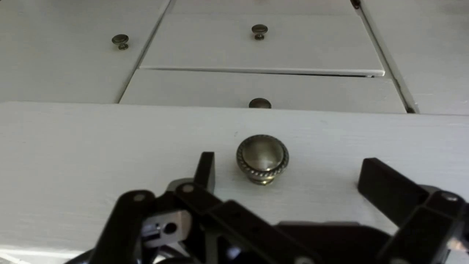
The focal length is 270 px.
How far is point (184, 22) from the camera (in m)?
0.546
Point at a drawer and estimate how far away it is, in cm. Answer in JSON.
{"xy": [311, 44], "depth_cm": 48.3}
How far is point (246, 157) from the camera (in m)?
0.169
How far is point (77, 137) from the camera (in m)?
0.207
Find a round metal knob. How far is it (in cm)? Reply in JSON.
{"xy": [121, 39], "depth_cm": 48.8}
